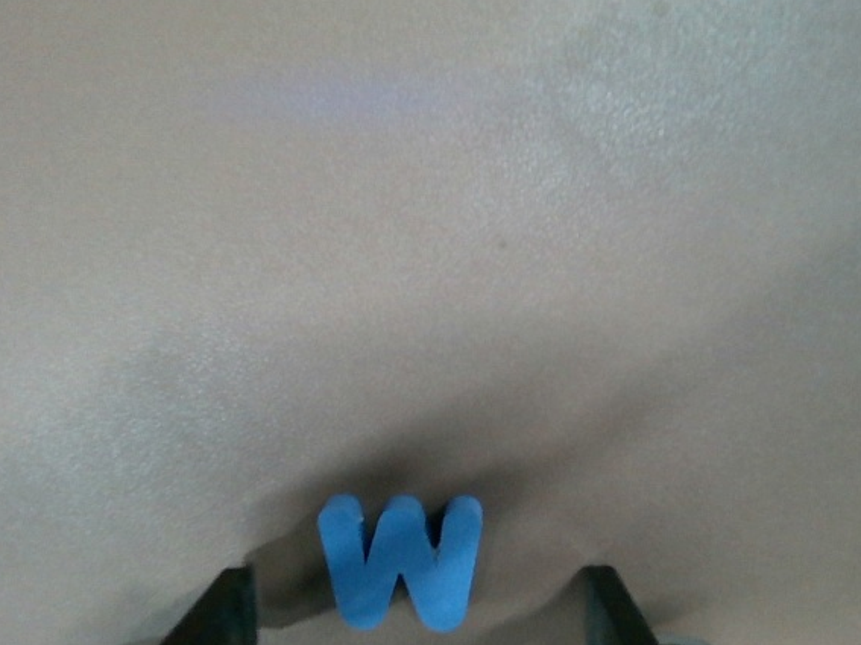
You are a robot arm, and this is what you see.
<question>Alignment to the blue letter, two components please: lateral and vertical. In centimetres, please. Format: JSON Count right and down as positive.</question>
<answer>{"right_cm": 0.5, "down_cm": -1.4}</answer>
